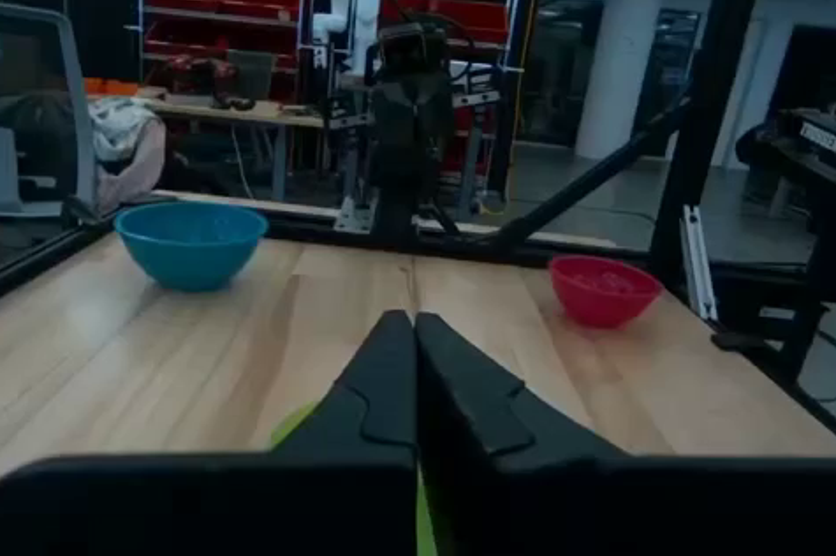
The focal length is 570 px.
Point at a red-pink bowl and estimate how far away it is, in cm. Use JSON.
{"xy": [602, 301], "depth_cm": 57.1}
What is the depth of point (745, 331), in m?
0.74
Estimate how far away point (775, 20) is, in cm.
466.8
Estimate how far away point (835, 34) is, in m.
4.61
